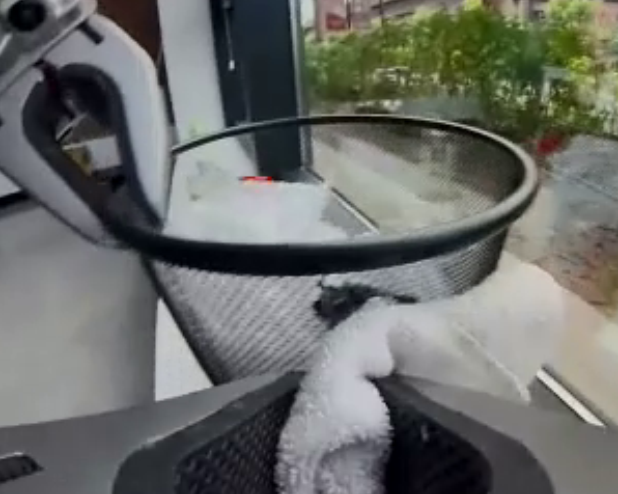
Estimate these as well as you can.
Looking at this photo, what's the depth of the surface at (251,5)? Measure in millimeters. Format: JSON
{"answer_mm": 540}
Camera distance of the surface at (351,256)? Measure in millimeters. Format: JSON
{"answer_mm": 100}
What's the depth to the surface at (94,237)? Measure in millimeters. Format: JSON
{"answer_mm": 138}
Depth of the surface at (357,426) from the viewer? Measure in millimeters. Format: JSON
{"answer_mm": 81}
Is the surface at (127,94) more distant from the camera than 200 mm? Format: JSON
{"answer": false}
